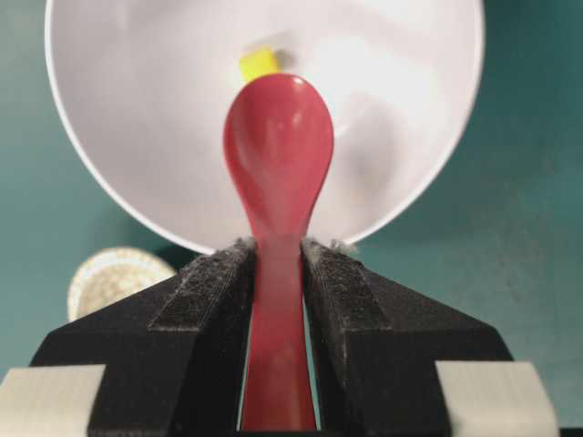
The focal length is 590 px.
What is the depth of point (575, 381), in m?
0.29
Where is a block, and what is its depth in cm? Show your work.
Location: (258, 61)
Opposite edges: (241, 70), (276, 56)
Size in the image = sqrt((276 - 241)^2 + (70 - 56)^2) = 38 px
True size ≈ 1.5 cm
Distance = focal length * true size / size in the image = 590 * 1.5 / 38 = 23.3 cm
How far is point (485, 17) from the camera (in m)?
0.25
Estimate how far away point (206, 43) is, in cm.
24.6
